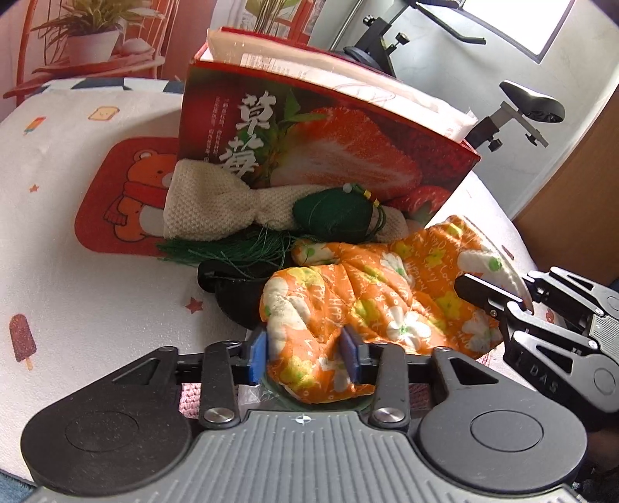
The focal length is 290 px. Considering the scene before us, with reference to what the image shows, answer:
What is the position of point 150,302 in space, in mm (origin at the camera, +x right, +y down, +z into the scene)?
(-110, 30, 184)

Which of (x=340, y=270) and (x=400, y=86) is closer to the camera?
(x=340, y=270)

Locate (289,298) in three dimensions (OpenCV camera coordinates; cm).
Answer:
(-0.8, 2.0, 15.4)

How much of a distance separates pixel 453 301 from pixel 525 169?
1147 mm

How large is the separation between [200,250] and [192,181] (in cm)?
5.7

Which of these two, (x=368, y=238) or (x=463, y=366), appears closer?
(x=463, y=366)

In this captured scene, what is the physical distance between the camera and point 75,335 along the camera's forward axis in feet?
0.479

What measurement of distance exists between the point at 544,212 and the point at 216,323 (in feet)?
2.271

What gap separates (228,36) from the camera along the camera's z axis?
16.3cm

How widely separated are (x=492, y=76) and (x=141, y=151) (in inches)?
50.52

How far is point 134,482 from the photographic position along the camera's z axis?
0.034 m

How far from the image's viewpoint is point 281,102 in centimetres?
20.4

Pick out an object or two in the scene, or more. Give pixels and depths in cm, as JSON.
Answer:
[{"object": "exercise bike", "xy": [523, 113], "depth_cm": 62.7}, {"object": "red strawberry box", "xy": [310, 132], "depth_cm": 23.0}, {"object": "orange flowered quilted mitt", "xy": [372, 295], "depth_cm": 17.3}, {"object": "white cartoon cloth", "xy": [78, 240], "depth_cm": 18.6}]

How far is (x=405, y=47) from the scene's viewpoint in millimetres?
1045

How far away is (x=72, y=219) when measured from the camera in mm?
193

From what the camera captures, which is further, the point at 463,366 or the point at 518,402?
the point at 463,366

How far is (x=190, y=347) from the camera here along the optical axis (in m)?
0.177

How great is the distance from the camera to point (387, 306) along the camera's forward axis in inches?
6.79
